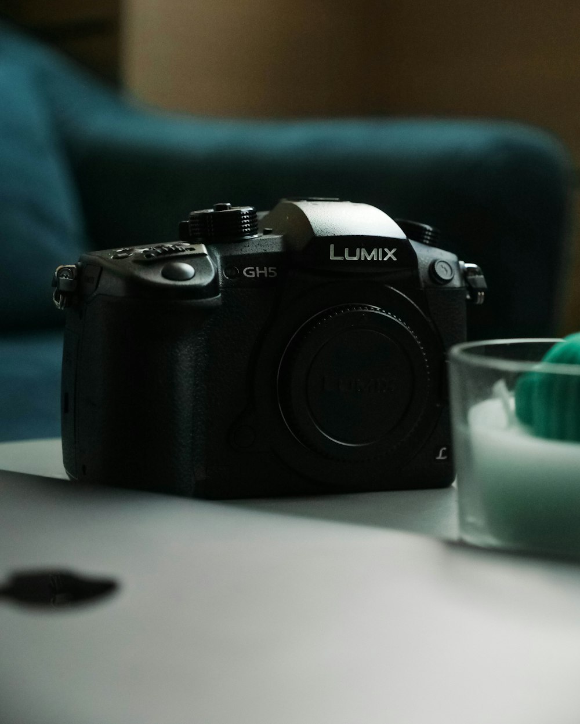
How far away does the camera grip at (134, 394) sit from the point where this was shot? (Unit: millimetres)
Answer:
468 mm
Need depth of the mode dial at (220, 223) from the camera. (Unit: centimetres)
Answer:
48.3 cm
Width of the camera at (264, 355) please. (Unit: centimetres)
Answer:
13.2 cm
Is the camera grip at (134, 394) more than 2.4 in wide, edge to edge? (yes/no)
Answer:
no
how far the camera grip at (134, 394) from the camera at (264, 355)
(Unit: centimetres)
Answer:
4.5 cm
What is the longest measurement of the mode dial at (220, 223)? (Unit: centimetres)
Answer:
2.6 cm
